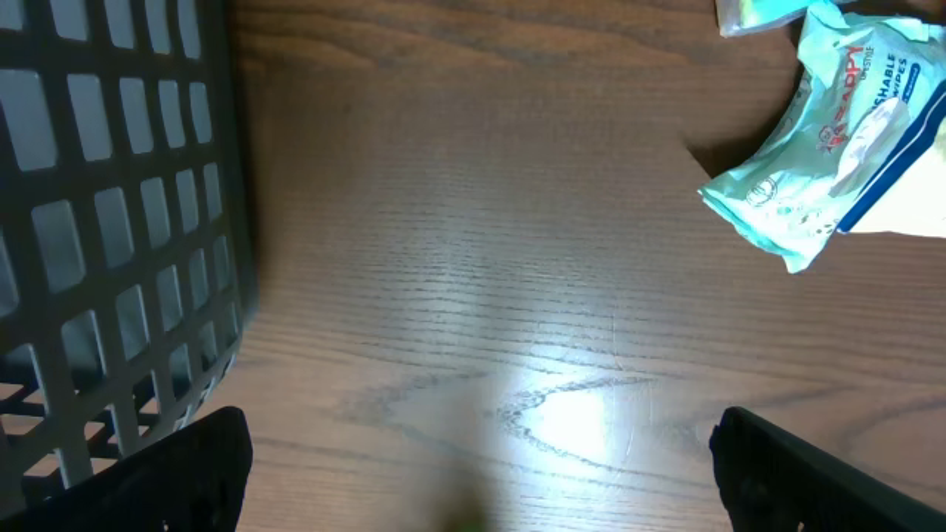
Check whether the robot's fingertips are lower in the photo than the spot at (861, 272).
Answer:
yes
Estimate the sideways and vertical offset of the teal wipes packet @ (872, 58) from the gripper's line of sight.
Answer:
right 16.5 cm, up 6.3 cm
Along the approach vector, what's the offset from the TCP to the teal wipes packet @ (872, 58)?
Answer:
14.5 cm
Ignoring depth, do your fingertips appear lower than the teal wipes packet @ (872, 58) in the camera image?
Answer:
yes
